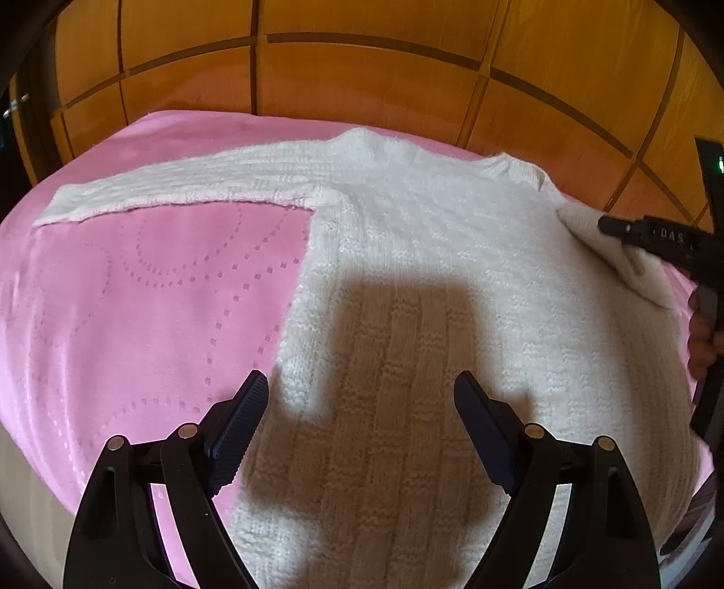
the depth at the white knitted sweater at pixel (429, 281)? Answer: 173 mm.
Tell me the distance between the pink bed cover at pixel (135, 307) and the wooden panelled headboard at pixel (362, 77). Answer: 474 mm.
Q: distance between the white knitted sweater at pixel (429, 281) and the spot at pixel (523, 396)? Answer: 93 mm.
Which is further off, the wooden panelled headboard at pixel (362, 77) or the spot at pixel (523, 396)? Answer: The wooden panelled headboard at pixel (362, 77).
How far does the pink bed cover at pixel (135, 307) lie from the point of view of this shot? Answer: 142 mm.
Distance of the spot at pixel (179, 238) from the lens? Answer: 177 mm.
